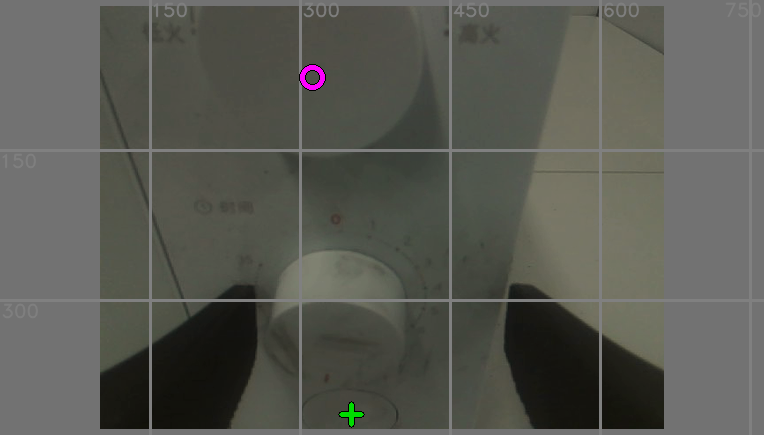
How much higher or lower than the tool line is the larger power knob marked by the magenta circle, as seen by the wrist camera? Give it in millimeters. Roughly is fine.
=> up 65 millimetres
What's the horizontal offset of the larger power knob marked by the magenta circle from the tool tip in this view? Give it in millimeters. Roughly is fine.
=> left 13 millimetres
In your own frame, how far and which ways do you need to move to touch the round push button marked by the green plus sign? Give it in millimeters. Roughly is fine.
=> left 11 millimetres, then down 60 millimetres, then forward 24 millimetres
